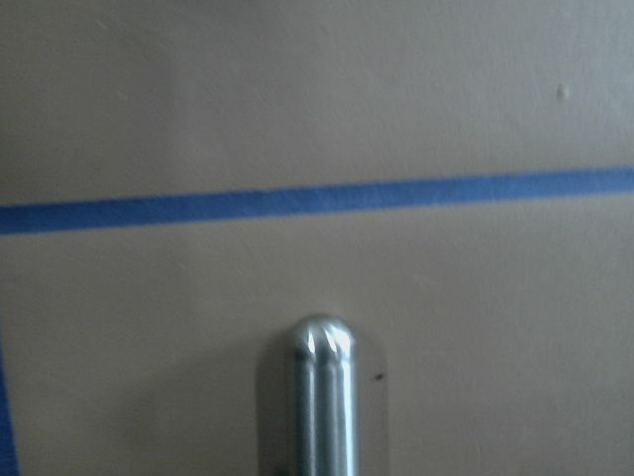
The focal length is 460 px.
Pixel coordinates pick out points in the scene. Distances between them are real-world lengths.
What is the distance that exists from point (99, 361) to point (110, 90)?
9.3cm

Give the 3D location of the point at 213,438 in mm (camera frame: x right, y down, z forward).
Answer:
(-38, 73, 169)

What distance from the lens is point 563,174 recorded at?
0.168m

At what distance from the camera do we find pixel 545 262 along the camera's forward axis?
17.1 cm

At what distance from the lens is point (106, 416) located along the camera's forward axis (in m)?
0.165

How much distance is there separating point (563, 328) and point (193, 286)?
5.42 inches

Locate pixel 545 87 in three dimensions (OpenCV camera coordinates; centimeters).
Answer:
(8.1, -5.3, 16.4)

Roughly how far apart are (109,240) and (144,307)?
0.026 m

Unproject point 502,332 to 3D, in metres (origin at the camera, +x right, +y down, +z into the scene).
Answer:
(0.069, 0.035, 0.173)

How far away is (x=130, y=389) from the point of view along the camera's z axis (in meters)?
0.165

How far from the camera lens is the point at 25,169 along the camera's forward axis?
0.155m

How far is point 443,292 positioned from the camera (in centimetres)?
16.9

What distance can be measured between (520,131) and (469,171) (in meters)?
0.023

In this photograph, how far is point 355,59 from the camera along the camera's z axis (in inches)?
6.26

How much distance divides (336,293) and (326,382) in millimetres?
31

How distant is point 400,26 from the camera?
0.159m

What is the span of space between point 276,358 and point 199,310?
0.032m

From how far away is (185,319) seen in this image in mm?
164
